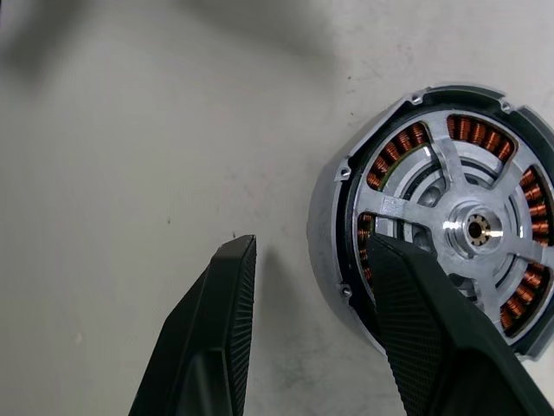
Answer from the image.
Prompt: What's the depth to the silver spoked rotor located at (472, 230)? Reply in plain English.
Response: The camera is separated from the silver spoked rotor located at (472, 230) by 11.6 centimeters.

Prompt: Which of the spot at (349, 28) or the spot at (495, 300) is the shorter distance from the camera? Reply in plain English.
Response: Between the spot at (349, 28) and the spot at (495, 300), the one closer to the camera is the spot at (495, 300).

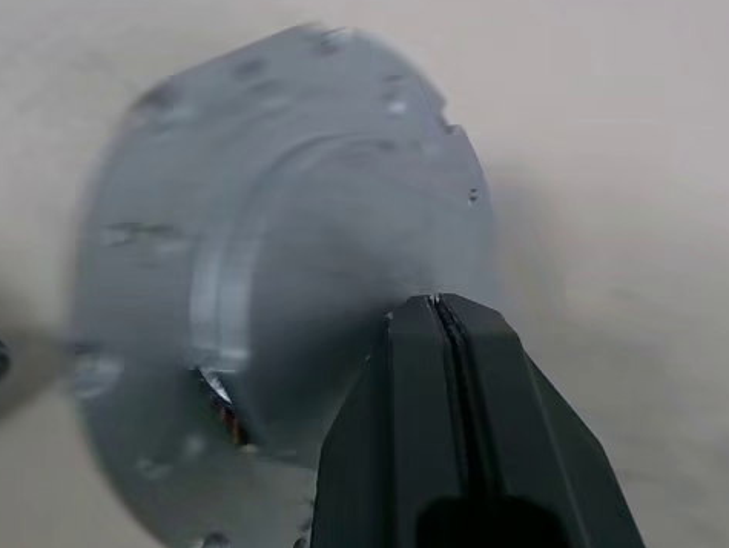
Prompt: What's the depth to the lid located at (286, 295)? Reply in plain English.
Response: The camera is separated from the lid located at (286, 295) by 8.9 centimeters.

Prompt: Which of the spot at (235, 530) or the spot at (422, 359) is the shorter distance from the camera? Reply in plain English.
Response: Between the spot at (235, 530) and the spot at (422, 359), the one closer to the camera is the spot at (422, 359).

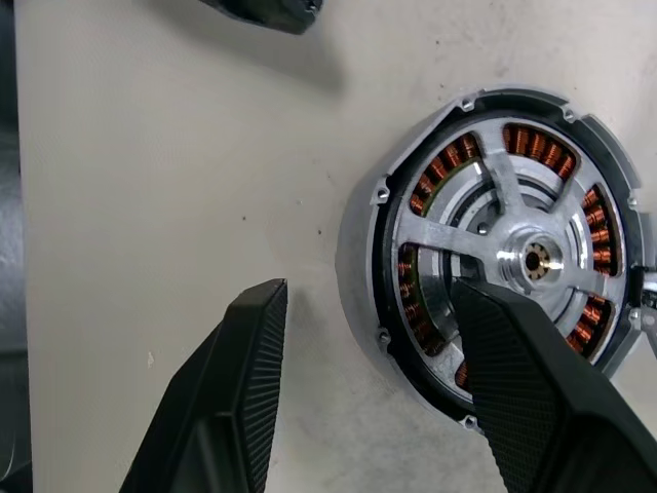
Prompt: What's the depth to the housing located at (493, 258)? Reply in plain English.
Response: The camera is separated from the housing located at (493, 258) by 10.8 centimeters.

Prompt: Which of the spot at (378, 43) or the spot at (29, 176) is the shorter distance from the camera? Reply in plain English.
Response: Between the spot at (378, 43) and the spot at (29, 176), the one closer to the camera is the spot at (29, 176).

